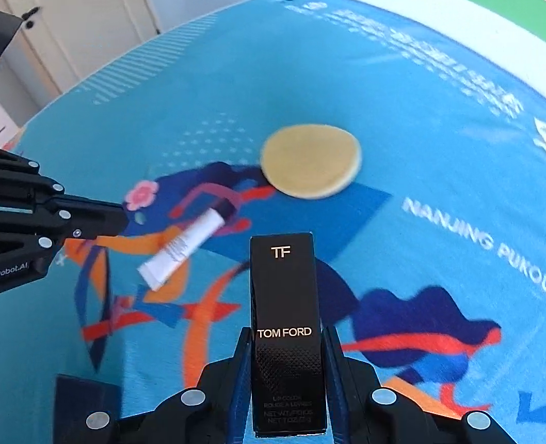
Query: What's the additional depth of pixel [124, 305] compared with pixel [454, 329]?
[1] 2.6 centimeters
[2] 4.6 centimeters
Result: 2
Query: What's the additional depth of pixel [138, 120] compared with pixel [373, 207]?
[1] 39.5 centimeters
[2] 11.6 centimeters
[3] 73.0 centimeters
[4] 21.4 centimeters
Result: 2
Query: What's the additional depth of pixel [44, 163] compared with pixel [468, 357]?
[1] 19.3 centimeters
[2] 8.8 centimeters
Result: 1
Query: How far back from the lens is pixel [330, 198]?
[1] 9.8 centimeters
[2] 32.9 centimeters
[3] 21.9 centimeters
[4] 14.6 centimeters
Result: 3
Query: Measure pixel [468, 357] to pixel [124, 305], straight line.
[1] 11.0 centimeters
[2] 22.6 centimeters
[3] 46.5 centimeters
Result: 2
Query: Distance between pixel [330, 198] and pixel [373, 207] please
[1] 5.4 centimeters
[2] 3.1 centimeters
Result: 2
